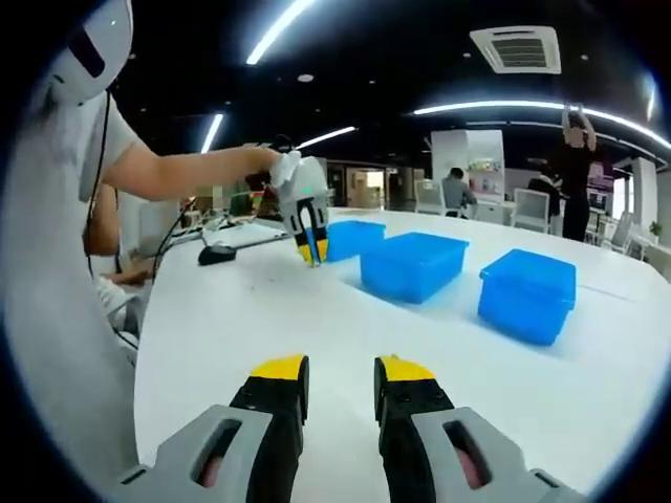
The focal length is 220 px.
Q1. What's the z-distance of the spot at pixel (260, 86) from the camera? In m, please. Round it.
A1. 2.51

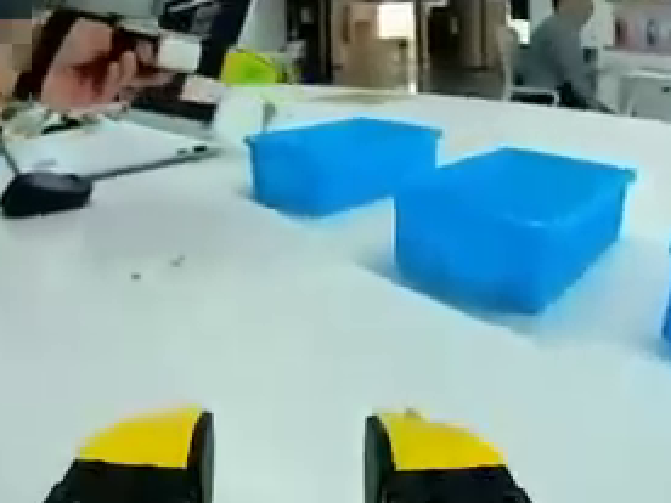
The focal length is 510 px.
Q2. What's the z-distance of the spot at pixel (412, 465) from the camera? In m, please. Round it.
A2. 0.09

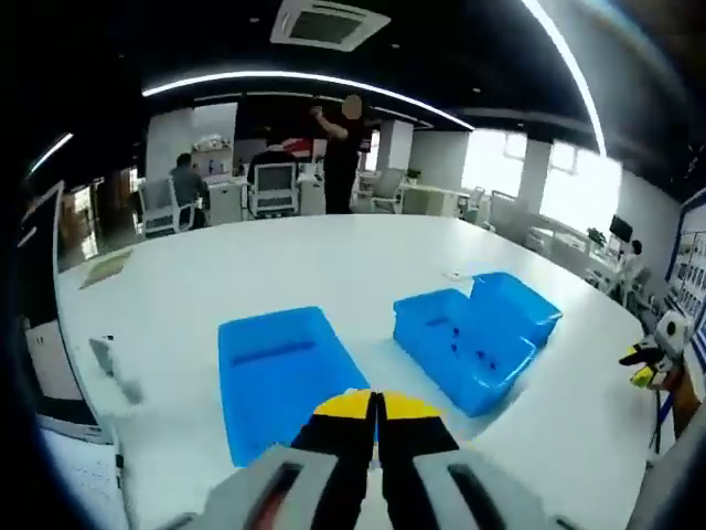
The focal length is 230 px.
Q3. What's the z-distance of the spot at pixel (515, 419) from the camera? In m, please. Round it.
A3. 0.20

